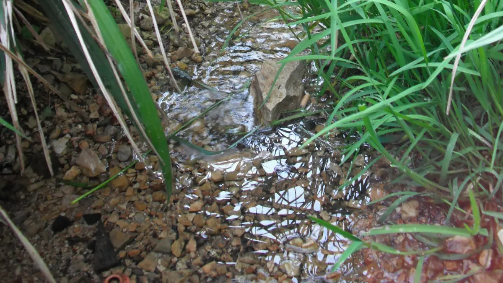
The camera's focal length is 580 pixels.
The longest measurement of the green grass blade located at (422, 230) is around 0.2 m.
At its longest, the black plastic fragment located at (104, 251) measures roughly 0.1 m.
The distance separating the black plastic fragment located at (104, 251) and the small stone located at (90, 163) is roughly 0.2 m.
